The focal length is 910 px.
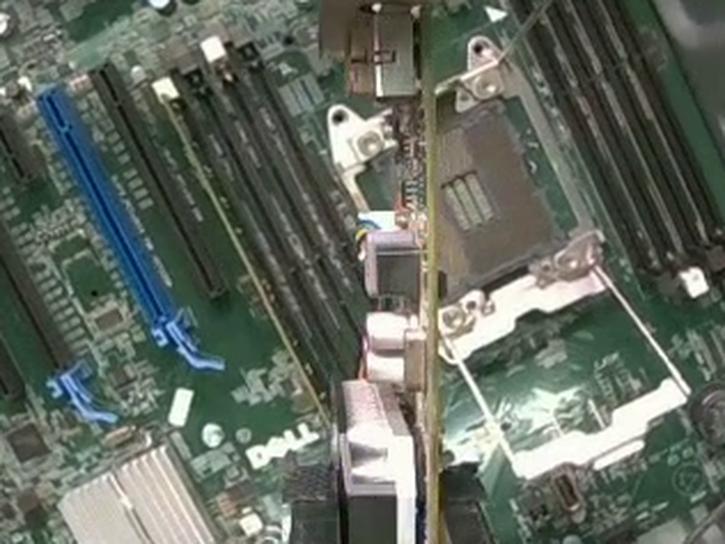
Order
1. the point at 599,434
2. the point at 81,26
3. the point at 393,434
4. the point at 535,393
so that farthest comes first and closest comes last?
1. the point at 535,393
2. the point at 81,26
3. the point at 599,434
4. the point at 393,434

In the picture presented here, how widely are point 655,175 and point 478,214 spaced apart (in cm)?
6.7

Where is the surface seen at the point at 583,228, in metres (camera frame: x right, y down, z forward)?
(0.081, -0.016, 0.334)

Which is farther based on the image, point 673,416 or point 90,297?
point 673,416

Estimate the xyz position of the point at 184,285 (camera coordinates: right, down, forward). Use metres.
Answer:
(-0.065, 0.005, 0.328)

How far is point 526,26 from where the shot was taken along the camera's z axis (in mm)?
294

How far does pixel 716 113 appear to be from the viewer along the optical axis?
1.068ft

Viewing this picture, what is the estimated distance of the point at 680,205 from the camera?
334 mm

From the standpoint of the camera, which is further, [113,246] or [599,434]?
[113,246]

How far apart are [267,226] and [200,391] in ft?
0.22

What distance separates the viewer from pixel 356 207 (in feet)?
1.07

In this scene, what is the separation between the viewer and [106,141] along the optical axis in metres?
0.32

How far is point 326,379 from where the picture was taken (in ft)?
1.09

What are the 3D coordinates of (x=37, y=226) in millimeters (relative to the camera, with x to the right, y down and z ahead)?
(-118, -17, 322)

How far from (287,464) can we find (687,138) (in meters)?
0.19

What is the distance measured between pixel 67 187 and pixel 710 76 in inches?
9.16

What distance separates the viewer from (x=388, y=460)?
14.0 cm

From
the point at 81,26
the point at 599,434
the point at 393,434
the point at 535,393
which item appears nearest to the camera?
the point at 393,434

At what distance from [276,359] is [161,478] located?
59 mm

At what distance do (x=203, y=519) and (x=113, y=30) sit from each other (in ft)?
0.59

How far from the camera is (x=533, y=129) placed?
32.9cm

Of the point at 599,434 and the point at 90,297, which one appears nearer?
the point at 599,434

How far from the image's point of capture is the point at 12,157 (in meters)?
0.31
